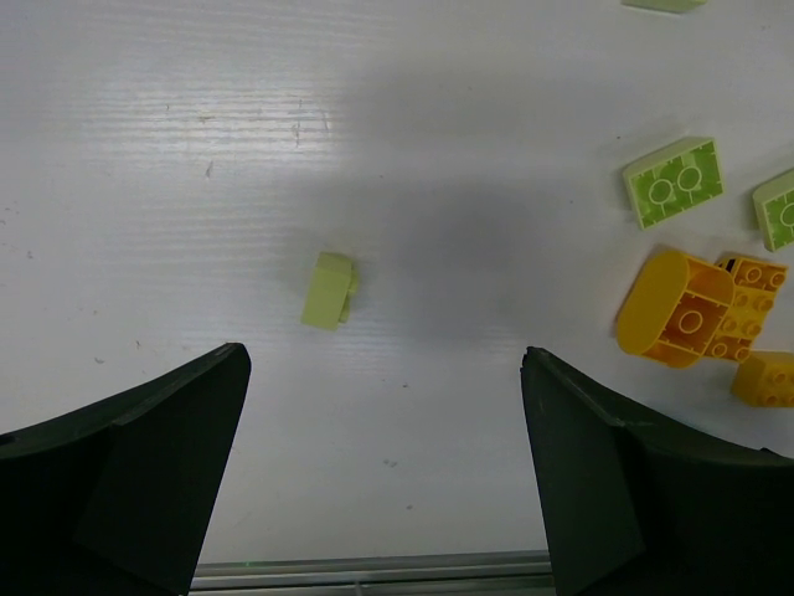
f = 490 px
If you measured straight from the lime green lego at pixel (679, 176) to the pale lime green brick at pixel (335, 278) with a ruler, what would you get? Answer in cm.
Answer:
18.6cm
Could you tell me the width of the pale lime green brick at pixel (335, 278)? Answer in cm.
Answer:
2.1cm
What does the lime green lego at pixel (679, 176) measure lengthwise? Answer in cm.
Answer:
4.8cm
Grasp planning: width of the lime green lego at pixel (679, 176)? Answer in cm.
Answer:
3.4cm
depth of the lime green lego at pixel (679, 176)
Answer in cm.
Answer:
25.2cm
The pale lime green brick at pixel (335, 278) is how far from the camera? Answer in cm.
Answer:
24.9cm
